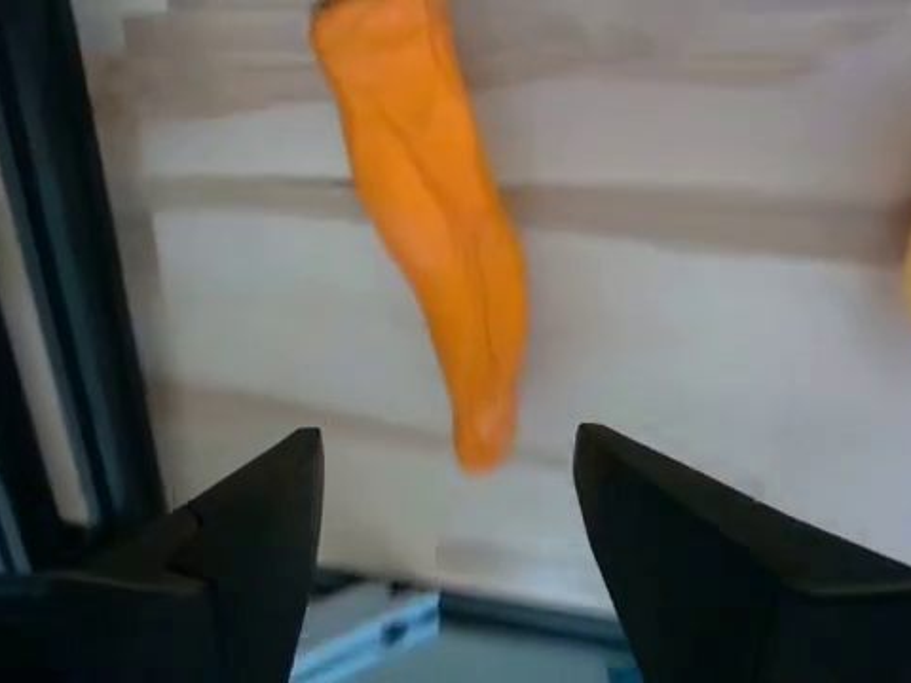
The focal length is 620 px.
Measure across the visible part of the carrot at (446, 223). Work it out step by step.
Real size: about 3.1 cm
Opposite edges: (384, 244), (501, 206)
Apparent size = sqrt((501 - 384)^2 + (244 - 206)^2) = 123 px
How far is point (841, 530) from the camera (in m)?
0.178
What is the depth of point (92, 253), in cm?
19.4
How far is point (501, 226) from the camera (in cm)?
15.5
